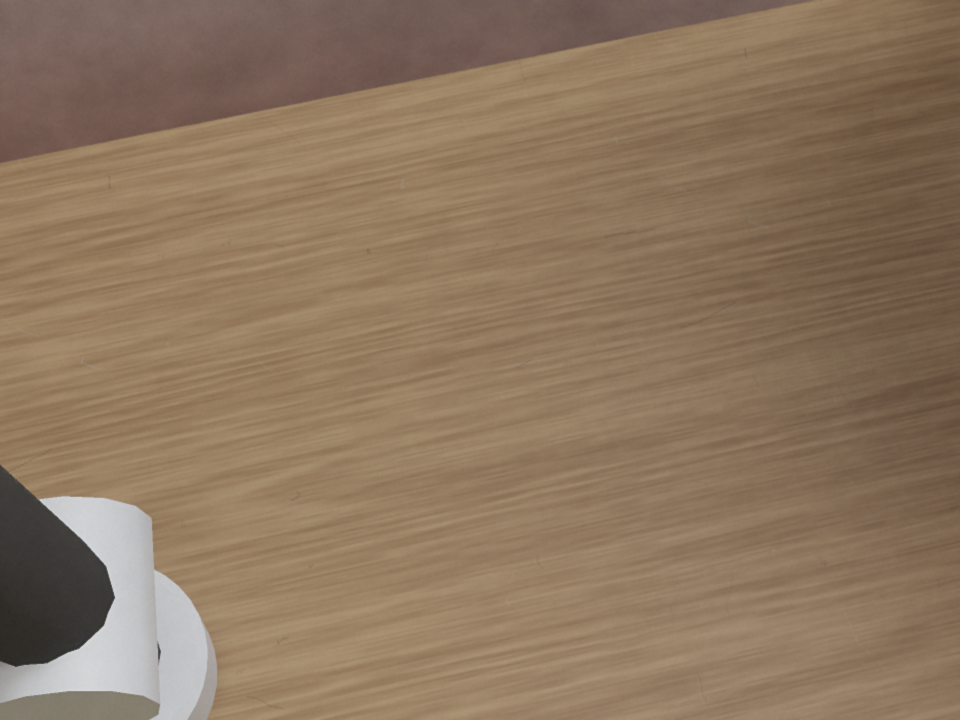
Judging by depth only, is point x=308, y=335 nearer to the viewer than point x=404, y=69? Answer yes or no.
=> Yes
Judging by depth only, is point x=67, y=517 nearer to the viewer than point x=808, y=386? Answer yes or no.
=> Yes
Judging by depth only, is point x=1, y=693 nearer to the viewer than point x=427, y=261? Answer yes or no.
=> Yes
Now find how far point x=1, y=693 is from point x=67, y=517. Report lengths in cm.
=> 6.4cm
distance camera point x=296, y=605
Report lengths in cm.
=> 73.3cm
Straight-line distance, point x=427, y=261 to point x=404, y=69? Report lengths in cm.
=> 24.5cm
